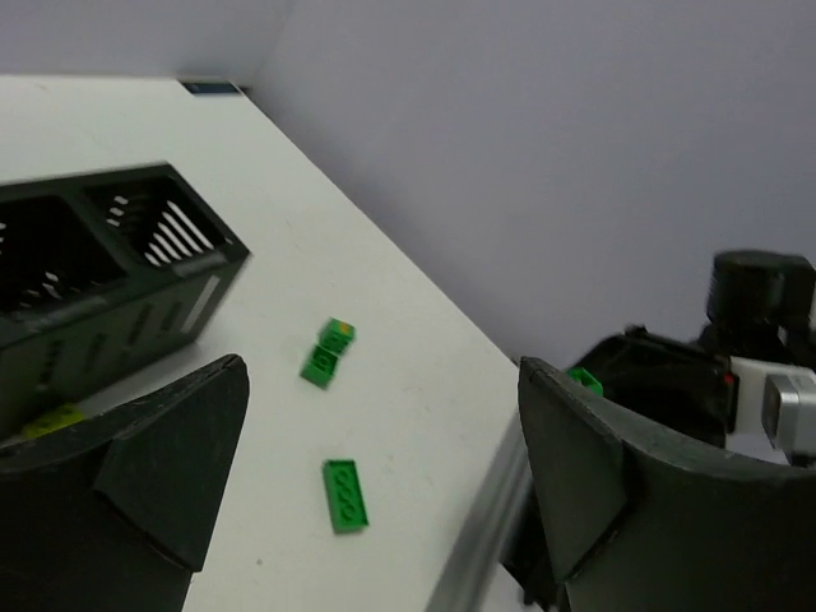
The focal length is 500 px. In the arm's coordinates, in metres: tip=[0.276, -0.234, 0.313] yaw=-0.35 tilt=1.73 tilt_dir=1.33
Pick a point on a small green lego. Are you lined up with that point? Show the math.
Small green lego: pixel (347, 509)
Where the gripper would land if lowered straight down: below the image
Error right in the image ≈ 0.146 m
Error up in the image ≈ 0.130 m
Image right, in the arm's axes = (cos(yaw), sin(yaw)) = (cos(-0.35), sin(-0.35)) = (0.939, -0.343)
Image up, in the arm's axes = (-sin(yaw), cos(yaw)) = (0.343, 0.939)
Move = error right * image right + error up * image up = 0.146 * (0.939, -0.343) + 0.130 * (0.343, 0.939) = (0.182, 0.072) m
New position = tip + move = (0.276, -0.234) + (0.182, 0.072) = (0.458, -0.162) m
Length of the move = sqrt(0.182^2 + 0.072^2) = 0.196 m
Lined up (within 0.02 m)? 0.196 >= 0.02, so no
